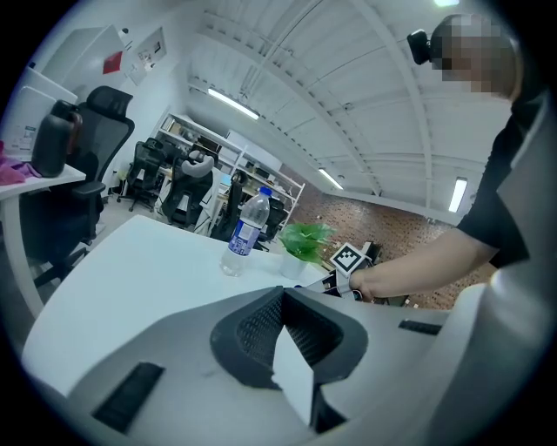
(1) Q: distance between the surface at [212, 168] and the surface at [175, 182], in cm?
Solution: 43.3
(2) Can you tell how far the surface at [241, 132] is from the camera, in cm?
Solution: 347.9
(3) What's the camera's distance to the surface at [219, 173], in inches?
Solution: 49.8
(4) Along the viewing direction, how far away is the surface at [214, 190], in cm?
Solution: 127.5
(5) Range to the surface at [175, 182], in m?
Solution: 1.130
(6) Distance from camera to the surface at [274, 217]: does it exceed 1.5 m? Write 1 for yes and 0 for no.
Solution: 1
